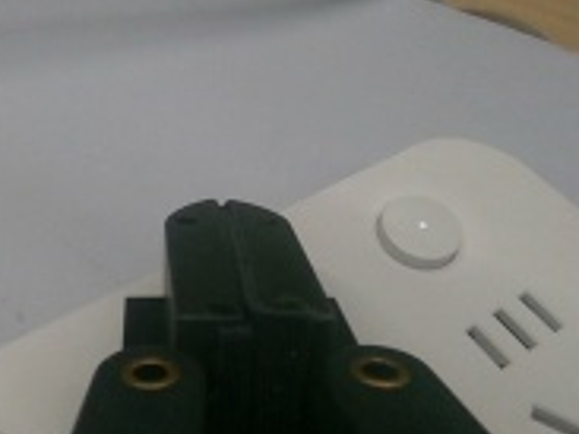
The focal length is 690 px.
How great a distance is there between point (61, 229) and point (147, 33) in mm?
75

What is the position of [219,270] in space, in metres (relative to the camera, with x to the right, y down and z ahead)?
(-0.009, 0.007, 0.084)

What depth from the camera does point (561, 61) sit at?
22.3 centimetres

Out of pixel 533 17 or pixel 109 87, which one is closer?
pixel 109 87

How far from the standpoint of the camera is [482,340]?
0.12 metres

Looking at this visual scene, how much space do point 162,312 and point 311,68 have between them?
0.418 ft

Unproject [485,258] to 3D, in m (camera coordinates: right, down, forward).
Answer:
(0.032, 0.007, 0.126)

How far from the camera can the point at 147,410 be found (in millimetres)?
64

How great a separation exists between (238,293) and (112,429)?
24 mm

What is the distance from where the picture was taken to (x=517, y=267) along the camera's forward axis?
127mm

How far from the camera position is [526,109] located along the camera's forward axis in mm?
205

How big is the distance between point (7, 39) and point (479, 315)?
0.465 ft

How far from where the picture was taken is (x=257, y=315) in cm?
7.5

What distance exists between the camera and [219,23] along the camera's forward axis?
0.20 meters

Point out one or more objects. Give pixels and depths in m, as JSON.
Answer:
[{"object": "strip", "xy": [488, 318], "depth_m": 0.119}, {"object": "socket", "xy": [545, 365], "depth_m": 0.116}]

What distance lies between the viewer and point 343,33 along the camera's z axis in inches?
8.35

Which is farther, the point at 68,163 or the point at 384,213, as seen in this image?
the point at 68,163

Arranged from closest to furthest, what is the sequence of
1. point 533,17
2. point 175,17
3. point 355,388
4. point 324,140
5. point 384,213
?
point 355,388 → point 384,213 → point 324,140 → point 175,17 → point 533,17
